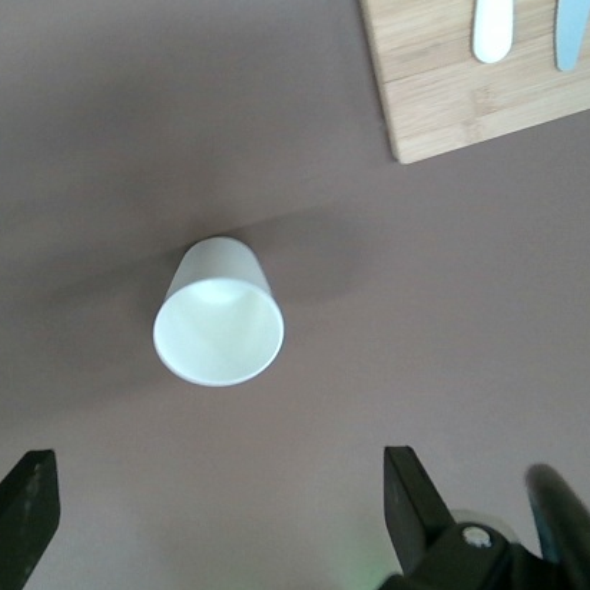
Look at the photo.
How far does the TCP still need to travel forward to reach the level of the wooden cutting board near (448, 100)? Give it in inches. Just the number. 7.7
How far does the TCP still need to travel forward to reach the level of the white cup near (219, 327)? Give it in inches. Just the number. 8.6
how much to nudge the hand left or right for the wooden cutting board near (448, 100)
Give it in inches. 5.2 right
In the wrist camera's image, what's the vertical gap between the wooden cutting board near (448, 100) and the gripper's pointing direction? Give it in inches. 5.2 up
